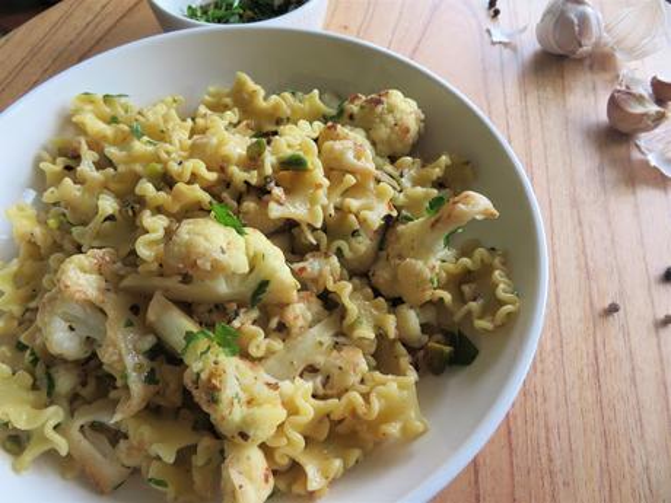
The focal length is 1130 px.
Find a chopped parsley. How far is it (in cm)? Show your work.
Pixel: (215, 337)
Endpoints: (184, 337), (237, 340)
Apparent size = √((237 − 184)² + (340 − 337)²) = 53 px
Physical size ≈ 1.9 cm
Depth = focal length × physical size ÷ apparent size = 1130 × 1.9 ÷ 53 = 40.5 cm
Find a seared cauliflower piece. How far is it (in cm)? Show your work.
Pixel: (219, 267)
Endpoints: (123, 280), (291, 270)
Apparent size = √((291 − 123)² + (280 − 270)²) = 168 px
Physical size ≈ 6.0 cm
Depth = focal length × physical size ÷ apparent size = 1130 × 6.0 ÷ 168 = 40.4 cm
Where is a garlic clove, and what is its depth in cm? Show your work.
Pixel: (633, 111)
Endpoints: (609, 102), (662, 120)
Apparent size = √((662 − 609)² + (120 − 102)²) = 56 px
Physical size ≈ 2.8 cm
Depth = focal length × physical size ÷ apparent size = 1130 × 2.8 ÷ 56 = 56.5 cm
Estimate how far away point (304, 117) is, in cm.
49.3
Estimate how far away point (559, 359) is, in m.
0.48
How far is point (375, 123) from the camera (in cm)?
46.9
